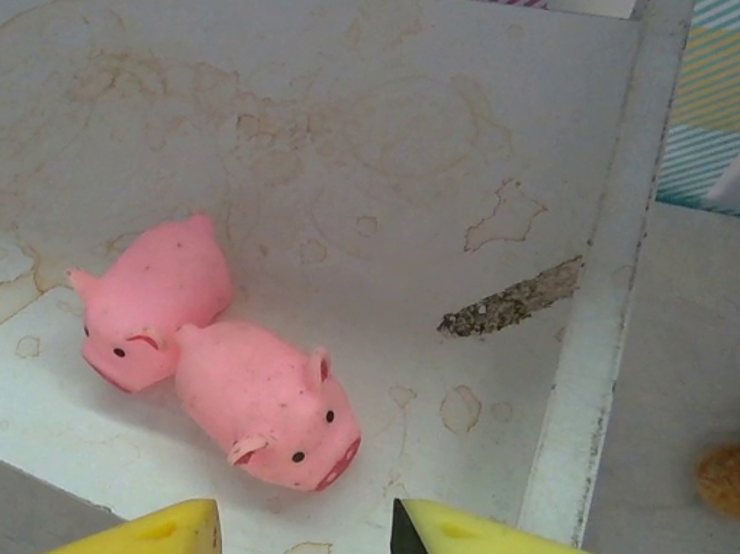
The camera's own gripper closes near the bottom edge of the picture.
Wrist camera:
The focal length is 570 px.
fingertip offset to the pink pig at (269, 399): left by 1 cm, then up by 0 cm, then forward by 4 cm
